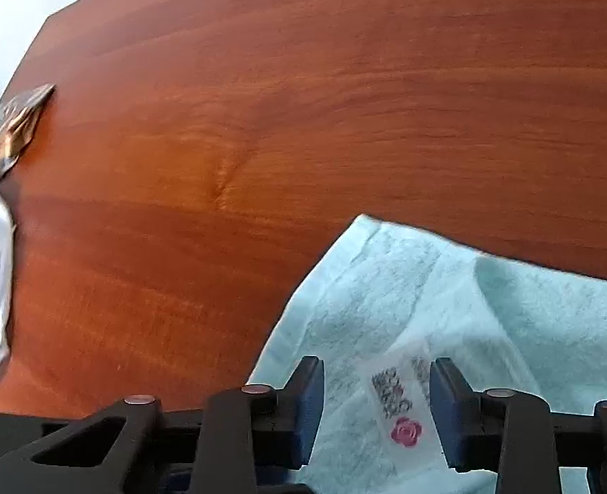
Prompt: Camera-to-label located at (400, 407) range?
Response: About 0.234 m.

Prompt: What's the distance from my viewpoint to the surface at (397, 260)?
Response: About 0.266 m.

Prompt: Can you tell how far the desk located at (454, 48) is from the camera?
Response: About 0.311 m.

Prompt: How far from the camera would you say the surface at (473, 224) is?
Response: About 0.263 m.

